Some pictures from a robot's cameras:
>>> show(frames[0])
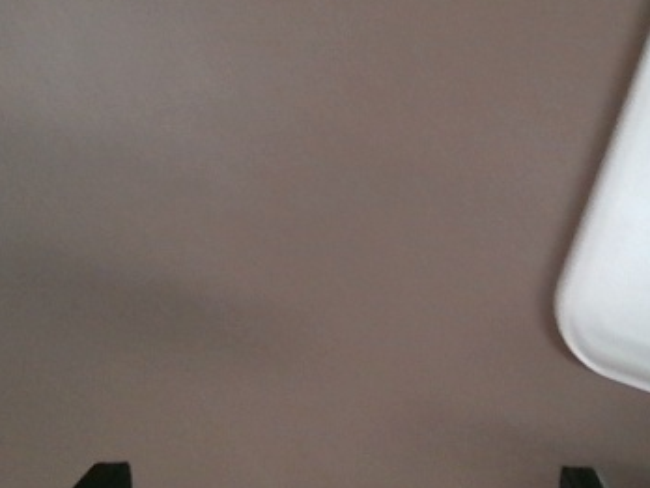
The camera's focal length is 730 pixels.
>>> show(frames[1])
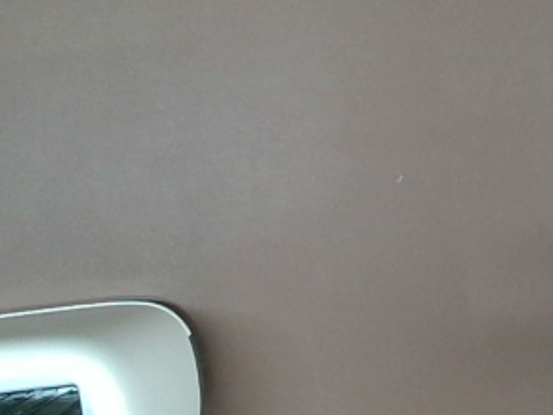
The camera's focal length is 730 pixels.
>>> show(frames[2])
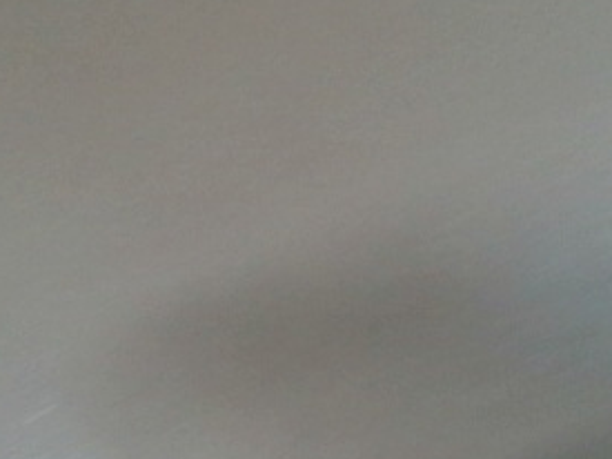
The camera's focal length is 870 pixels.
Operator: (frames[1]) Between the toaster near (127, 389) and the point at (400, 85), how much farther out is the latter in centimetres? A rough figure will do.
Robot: About 11 cm.
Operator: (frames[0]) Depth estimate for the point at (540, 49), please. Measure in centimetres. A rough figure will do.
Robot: About 34 cm.
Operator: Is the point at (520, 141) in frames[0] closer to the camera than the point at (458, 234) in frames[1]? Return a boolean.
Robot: True
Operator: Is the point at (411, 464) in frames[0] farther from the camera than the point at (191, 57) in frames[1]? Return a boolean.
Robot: False
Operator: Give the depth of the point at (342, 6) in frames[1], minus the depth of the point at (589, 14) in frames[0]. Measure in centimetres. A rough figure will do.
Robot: 27 cm.
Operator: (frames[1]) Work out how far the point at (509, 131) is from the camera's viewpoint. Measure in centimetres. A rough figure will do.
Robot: About 59 cm.
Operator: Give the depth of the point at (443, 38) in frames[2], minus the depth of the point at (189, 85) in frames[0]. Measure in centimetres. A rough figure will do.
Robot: -16 cm.
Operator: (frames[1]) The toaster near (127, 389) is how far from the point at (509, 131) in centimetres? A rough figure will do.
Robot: About 36 cm.
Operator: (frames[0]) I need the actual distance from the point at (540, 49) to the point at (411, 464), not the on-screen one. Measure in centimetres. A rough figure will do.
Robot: About 22 cm.
